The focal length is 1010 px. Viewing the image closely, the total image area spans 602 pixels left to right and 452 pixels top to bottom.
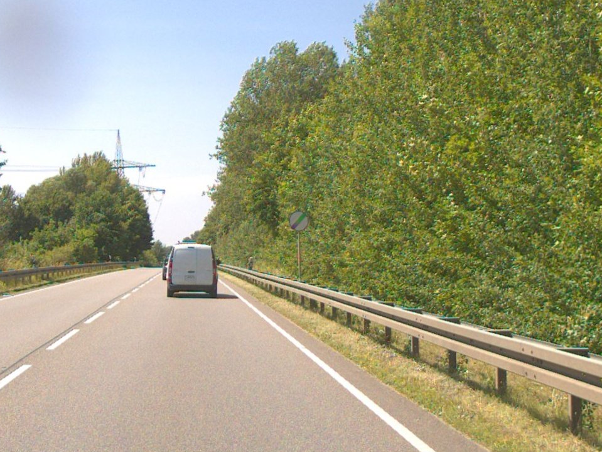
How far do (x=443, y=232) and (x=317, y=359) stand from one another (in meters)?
5.86

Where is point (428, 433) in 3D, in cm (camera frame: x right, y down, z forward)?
(108, 169, 878)

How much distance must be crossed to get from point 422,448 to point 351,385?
381 cm

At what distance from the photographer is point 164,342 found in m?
16.6

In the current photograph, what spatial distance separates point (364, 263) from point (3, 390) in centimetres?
1653

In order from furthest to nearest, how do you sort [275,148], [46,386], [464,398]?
[275,148]
[46,386]
[464,398]

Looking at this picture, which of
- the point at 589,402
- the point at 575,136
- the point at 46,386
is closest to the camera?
the point at 589,402

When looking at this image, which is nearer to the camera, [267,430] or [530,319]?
[267,430]

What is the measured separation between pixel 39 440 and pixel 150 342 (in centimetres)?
889

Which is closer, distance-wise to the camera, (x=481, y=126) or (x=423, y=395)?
(x=423, y=395)

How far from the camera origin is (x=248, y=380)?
1210 centimetres

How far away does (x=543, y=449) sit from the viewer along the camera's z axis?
780 cm

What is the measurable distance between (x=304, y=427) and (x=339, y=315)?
13844mm

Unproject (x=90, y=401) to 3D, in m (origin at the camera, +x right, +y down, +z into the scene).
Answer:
(-2.17, 1.72, 10.28)

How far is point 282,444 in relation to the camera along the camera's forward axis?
26.6 feet

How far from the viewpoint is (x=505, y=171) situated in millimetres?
17996

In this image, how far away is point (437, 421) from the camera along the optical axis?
9335 mm

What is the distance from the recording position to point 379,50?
93.1ft

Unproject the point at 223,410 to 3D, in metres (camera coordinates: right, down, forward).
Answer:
(-0.76, 1.71, 9.82)

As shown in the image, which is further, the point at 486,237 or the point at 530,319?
the point at 486,237

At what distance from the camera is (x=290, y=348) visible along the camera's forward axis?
53.4 feet

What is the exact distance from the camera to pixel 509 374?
10731 mm

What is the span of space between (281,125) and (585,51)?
6018 cm
